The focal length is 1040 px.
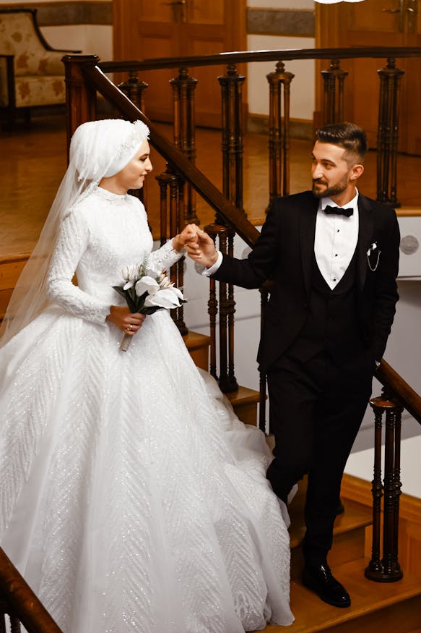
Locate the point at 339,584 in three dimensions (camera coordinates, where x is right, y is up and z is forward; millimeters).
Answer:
(446, -925, 3578)

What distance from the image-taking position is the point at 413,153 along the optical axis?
8.56 m

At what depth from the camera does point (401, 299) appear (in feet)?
23.1

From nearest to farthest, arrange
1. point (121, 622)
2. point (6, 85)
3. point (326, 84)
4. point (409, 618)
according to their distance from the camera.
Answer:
point (121, 622) < point (409, 618) < point (326, 84) < point (6, 85)

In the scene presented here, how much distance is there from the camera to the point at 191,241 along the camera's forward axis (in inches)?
129

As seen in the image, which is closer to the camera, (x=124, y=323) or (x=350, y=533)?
(x=124, y=323)

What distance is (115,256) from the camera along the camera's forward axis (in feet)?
10.8

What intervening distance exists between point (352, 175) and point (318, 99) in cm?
584

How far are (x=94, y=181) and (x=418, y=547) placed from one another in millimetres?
4921

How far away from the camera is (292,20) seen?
907 cm

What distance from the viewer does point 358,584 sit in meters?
3.78

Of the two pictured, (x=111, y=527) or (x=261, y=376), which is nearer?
(x=111, y=527)

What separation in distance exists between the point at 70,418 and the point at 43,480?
203 mm

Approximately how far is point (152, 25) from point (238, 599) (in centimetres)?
819

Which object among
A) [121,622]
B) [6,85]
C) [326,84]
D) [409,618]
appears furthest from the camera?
[6,85]

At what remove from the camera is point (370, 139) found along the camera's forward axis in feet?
28.6

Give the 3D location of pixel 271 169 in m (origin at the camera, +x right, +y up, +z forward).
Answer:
(0.35, 0.85, 5.99)

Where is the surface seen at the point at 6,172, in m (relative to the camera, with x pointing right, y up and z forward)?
(-1.53, 1.08, 7.76)

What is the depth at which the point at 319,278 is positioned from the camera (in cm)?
331

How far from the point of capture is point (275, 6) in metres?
9.21

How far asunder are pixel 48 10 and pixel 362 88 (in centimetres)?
377

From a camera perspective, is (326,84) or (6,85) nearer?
(326,84)

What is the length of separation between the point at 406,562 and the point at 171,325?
4752 mm
